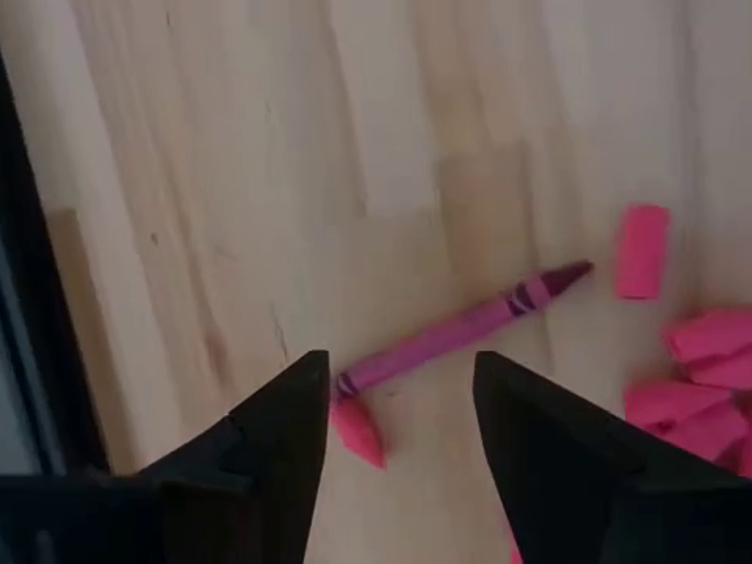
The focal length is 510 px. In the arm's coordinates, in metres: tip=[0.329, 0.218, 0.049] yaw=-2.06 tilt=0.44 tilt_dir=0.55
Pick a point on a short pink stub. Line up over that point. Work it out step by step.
Short pink stub: at (641, 251)
Spot straight below the gripper: (457, 332)
Offset right in the picture ≈ 0.048 m
Offset up in the picture ≈ 0.025 m
Picture right, in the arm's axes = (cos(yaw), sin(yaw)) = (cos(-2.06), sin(-2.06)) = (-0.470, -0.883)
Picture up, in the arm's axes = (-sin(yaw), cos(yaw)) = (0.883, -0.470)
Move = offset right · picture right + offset up · picture up = 0.048 · (-0.470, -0.883) + 0.025 · (0.883, -0.470) = (0.000, -0.054) m
Target = tip + move = (0.329, 0.218) + (0.000, -0.054) = (0.329, 0.164) m
Distance to move = √(0.000² + (-0.054)²) = 0.054 m
Lined up to begin with (within 0.02 m)? 0.054 ≥ 0.02, so no
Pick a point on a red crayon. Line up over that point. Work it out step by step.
Red crayon: at (524, 300)
Spot straight below the gripper: (457, 332)
Offset right in the picture ≈ 0.019 m
Offset up in the picture ≈ 0.010 m
Picture right, in the arm's axes = (cos(yaw), sin(yaw)) = (cos(-2.06), sin(-2.06)) = (-0.470, -0.883)
Picture up, in the arm's axes = (-sin(yaw), cos(yaw)) = (0.883, -0.470)
Move = offset right · picture right + offset up · picture up = 0.019 · (-0.470, -0.883) + 0.010 · (0.883, -0.470) = (0.000, -0.021) m
Target = tip + move = (0.329, 0.218) + (0.000, -0.021) = (0.329, 0.197) m
Distance to move = √(0.000² + (-0.021)²) = 0.021 m
Lined up to begin with (within 0.02 m)? 0.021 ≥ 0.02, so no
